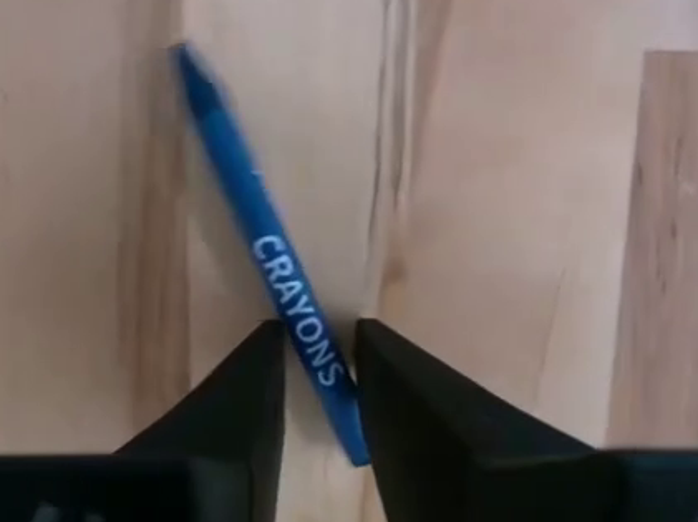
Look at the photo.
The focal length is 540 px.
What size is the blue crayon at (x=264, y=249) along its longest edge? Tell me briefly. 3.4 inches, roughly.
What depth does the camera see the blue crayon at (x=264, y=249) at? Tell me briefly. Looks like 3.8 inches.
